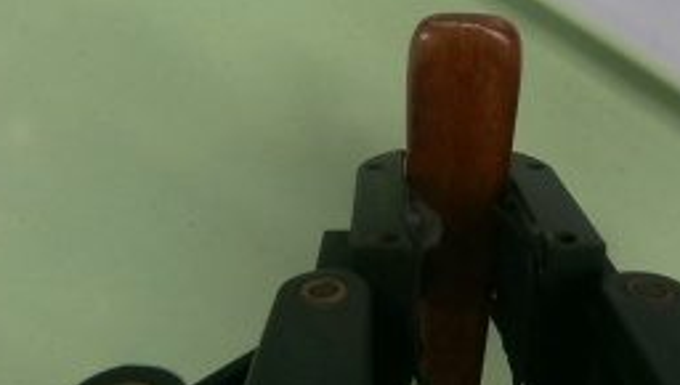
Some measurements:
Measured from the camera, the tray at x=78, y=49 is 173 mm away.
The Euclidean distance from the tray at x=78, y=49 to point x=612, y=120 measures 151 mm.
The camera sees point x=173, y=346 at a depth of 176 mm.
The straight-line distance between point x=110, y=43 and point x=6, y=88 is 35 mm.
